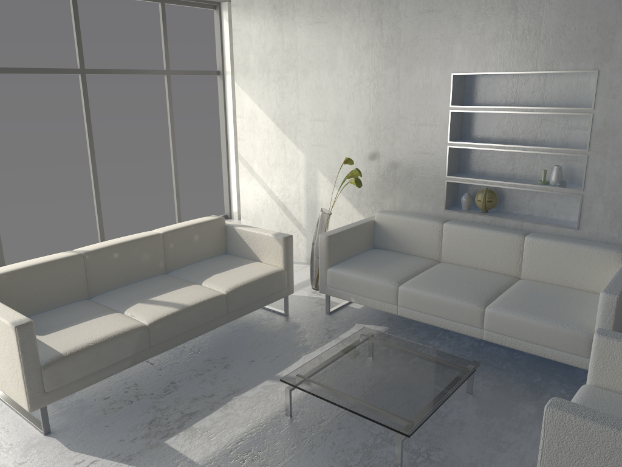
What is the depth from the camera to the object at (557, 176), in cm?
359.0
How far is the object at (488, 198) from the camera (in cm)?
391.9
